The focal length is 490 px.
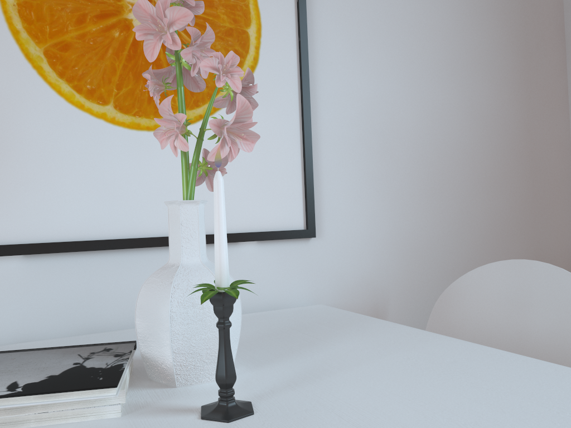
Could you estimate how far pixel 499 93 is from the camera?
5.09 ft

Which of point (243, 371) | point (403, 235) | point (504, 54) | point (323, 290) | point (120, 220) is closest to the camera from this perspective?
point (243, 371)

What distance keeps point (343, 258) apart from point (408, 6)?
741 millimetres

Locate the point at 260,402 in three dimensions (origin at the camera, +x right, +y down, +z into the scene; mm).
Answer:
(-12, 223, 567)

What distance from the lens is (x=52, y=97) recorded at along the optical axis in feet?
3.18

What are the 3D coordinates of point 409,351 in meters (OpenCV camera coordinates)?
(0.21, 0.22, 0.75)

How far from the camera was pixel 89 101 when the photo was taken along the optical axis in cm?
100

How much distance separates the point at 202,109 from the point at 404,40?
648 millimetres

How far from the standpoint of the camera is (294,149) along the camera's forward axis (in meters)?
1.21

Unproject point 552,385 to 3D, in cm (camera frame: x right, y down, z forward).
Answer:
(33, 21, 59)

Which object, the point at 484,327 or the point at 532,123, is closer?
the point at 484,327

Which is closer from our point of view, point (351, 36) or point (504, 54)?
point (351, 36)

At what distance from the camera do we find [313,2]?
4.13 ft

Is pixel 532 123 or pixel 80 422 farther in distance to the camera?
pixel 532 123

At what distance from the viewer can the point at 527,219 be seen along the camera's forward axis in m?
1.58

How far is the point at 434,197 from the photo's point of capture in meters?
1.41

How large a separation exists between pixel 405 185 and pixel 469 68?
445 millimetres

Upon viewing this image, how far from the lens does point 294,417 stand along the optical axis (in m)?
0.52

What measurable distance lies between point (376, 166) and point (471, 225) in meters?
0.38

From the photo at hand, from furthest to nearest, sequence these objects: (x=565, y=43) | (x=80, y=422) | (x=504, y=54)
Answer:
(x=565, y=43) → (x=504, y=54) → (x=80, y=422)

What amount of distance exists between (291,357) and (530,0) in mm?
1517

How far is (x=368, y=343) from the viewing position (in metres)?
0.81

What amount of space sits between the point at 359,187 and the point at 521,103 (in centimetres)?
70
